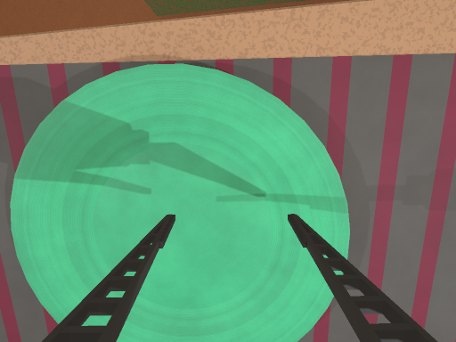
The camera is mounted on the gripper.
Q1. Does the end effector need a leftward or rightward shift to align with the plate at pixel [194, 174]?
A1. left

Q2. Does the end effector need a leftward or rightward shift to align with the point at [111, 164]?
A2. left

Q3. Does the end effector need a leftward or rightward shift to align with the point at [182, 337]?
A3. left

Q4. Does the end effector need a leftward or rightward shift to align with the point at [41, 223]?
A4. left

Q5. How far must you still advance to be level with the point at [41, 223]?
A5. 2.7 cm

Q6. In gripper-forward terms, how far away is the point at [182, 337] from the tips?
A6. 2.5 cm

